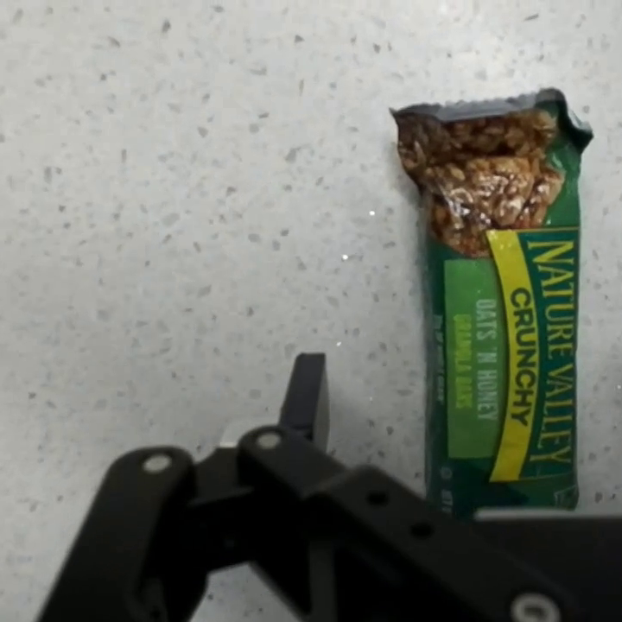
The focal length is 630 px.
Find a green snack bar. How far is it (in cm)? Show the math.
Pixel: (489, 152)
Opposite edges: (489, 101), (526, 505)
Span in pixels = √((526 − 489)² + (505 − 101)²) = 406 px
Real span ≈ 10.6 cm
Depth = focal length × real span / span in pixels = 630 × 10.6 / 406 = 16.4 cm
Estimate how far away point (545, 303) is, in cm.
16.4
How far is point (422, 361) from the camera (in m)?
0.19
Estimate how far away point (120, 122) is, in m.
0.17
